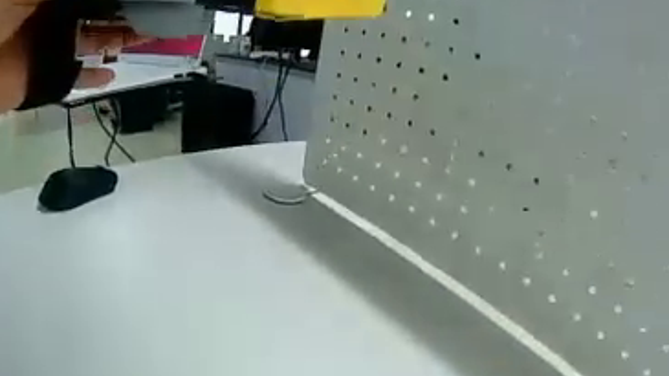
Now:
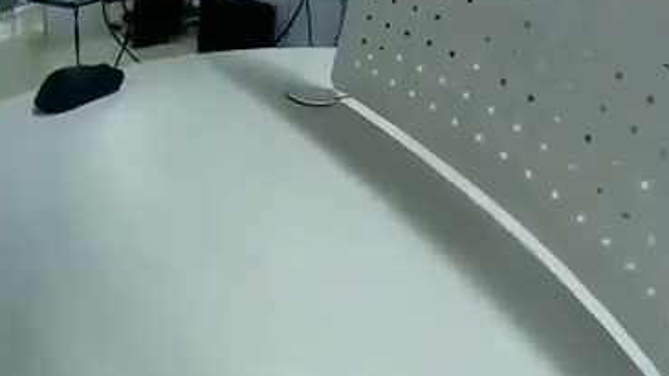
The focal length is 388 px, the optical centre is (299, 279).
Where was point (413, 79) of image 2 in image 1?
[373, 175]
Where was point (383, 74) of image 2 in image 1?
[347, 171]
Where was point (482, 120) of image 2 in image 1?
[434, 206]
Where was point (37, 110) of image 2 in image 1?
[41, 208]
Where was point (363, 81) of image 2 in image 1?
[330, 178]
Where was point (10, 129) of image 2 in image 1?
[18, 223]
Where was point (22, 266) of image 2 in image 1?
[40, 350]
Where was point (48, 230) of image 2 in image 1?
[60, 320]
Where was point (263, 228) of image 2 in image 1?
[245, 319]
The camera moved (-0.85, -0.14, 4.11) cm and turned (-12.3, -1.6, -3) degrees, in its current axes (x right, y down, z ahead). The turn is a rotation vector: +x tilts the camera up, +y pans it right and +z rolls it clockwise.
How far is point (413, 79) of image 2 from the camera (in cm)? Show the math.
In image 1: (373, 175)
Lens distortion: too large to triangulate
Depth ≈ 30.2 cm
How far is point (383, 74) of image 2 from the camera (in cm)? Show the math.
In image 1: (347, 171)
Lens distortion: too large to triangulate
Depth ≈ 32.5 cm
